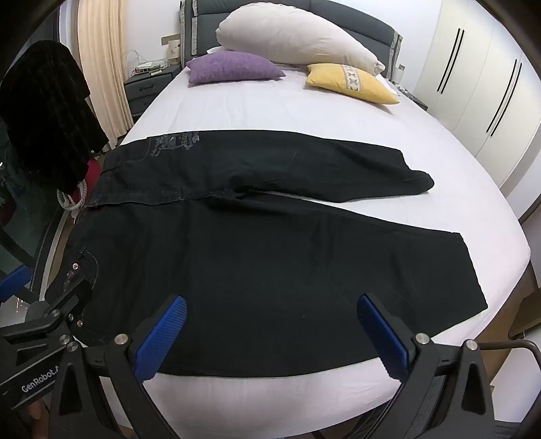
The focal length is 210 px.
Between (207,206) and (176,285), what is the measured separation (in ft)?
0.382

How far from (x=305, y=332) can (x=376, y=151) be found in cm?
40.7

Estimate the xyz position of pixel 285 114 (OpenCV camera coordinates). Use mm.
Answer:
(38, -299, 473)

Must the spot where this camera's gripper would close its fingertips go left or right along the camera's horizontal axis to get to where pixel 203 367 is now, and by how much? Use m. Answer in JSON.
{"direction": "left", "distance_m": 0.067}

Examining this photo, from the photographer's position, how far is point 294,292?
0.719 ft

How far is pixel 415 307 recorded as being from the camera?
0.212 meters

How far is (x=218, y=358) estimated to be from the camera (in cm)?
17.1

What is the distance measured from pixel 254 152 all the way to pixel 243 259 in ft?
0.673

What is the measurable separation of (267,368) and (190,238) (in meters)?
0.174

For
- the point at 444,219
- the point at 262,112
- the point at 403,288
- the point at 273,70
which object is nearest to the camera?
the point at 403,288

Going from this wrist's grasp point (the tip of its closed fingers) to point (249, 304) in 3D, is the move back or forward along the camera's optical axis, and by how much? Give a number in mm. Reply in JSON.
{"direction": "forward", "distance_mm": 79}

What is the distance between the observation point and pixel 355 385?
15.9 centimetres

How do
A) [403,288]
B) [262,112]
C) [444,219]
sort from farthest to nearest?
[262,112] → [444,219] → [403,288]

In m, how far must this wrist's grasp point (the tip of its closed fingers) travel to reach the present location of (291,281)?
0.102

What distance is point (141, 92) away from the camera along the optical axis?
106.3 cm

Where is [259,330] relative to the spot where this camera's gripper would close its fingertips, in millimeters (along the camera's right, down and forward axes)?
(-13, 63, 63)

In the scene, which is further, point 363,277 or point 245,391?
point 363,277

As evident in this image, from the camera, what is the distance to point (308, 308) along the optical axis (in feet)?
0.687

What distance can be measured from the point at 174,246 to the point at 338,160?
0.316 m

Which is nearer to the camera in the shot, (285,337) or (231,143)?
(285,337)

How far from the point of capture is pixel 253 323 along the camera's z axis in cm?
19.6

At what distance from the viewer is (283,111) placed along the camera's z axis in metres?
0.484

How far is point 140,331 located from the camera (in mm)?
71

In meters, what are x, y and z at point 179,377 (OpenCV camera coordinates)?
(-0.092, 0.146, 0.154)

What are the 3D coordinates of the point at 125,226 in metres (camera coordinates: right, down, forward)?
(-0.207, -0.007, 0.243)

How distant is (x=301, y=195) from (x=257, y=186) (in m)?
0.067

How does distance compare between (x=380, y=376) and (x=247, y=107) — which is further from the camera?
(x=247, y=107)
